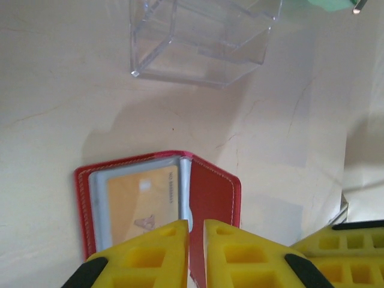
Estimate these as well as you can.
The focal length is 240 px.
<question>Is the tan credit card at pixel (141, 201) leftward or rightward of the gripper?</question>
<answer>That's left.</answer>
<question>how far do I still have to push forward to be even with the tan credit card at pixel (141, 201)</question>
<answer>0.074 meters ahead.</answer>
